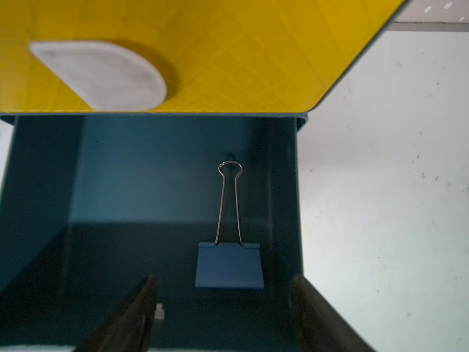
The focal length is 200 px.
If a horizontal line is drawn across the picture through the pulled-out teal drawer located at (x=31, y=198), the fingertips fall below it.
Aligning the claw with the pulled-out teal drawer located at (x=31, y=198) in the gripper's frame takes 0.13 m to the left and 0.02 m up.
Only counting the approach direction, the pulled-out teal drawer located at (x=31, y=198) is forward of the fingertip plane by 0.05 m.
